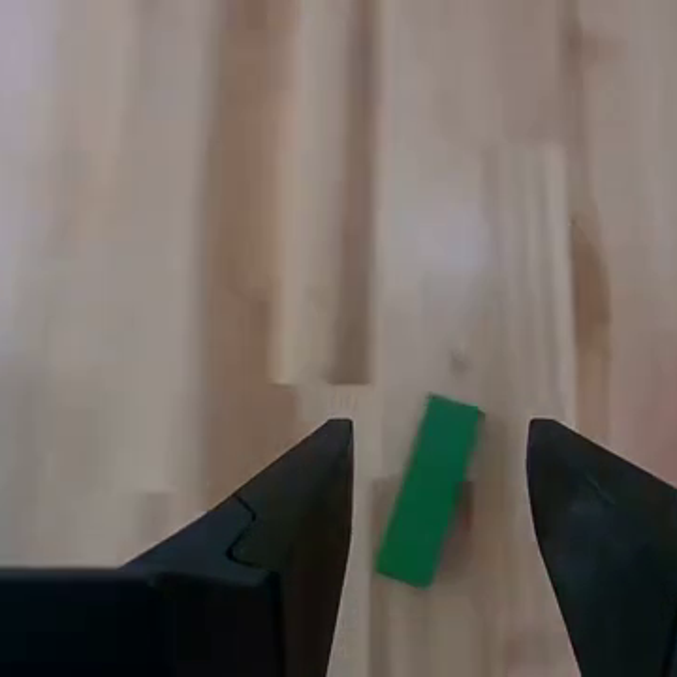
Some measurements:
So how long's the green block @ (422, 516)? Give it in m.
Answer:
0.076
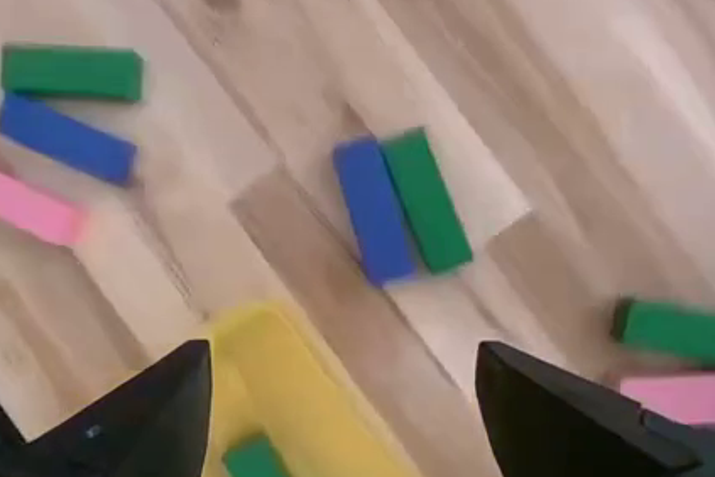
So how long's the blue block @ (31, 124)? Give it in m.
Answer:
0.084
